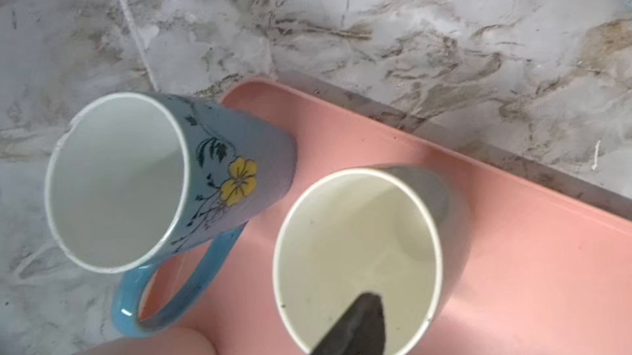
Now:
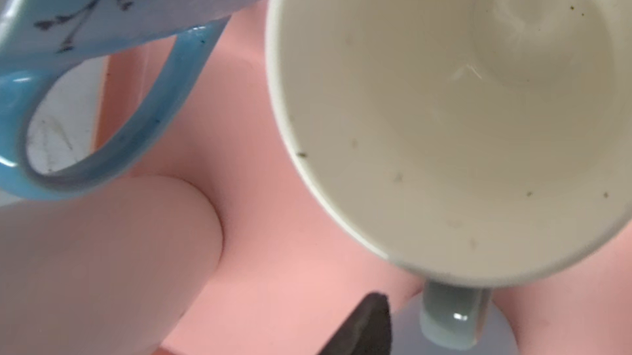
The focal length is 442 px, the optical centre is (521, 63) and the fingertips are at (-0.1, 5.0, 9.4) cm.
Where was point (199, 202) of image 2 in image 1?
[208, 348]
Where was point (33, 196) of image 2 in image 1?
[132, 334]
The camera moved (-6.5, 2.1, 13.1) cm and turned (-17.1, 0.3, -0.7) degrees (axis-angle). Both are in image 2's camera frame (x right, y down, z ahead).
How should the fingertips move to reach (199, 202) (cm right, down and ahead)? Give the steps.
In image 1: (208, 348)
Lens distortion: small, but non-square pixels can throw off triangulation
Depth ≈ 21.0 cm
Right of the camera ≈ -15.3 cm
Down from the camera ≈ 6.2 cm
Offset = (right, down, depth) - fingertips = (-15.3, 6.2, 21.0) - (-0.1, 5.0, 9.4) = (-15.2, 1.2, 11.6) cm
Would closing now pinch that exact spot? no
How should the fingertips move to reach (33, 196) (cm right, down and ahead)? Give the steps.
In image 1: (132, 334)
Lens distortion: small
Without the rotation = (132, 334) rotated by (17.1, -0.3, 0.7) degrees = (172, 173)
Parallax in x = 172 - 33 = 139 px
Pixels from centre = 172 - 521 = -349 px
Depth = (focal length · move right - pixels from centre · move ahead) / parallax = (442 · (-6.5) - (-349) · 13.1) / 139 = (-2873 - (-4571.9)) / 139 = 1698.9 / 139 = 12.2 cm
Right of the camera ≈ -13.5 cm
Down from the camera ≈ 3.4 cm
Offset = (right, down, depth) - fingertips = (-13.5, 3.4, 12.2) - (-0.1, 5.0, 9.4) = (-13.4, -1.6, 2.8) cm
Would closing now pinch that exact spot? no
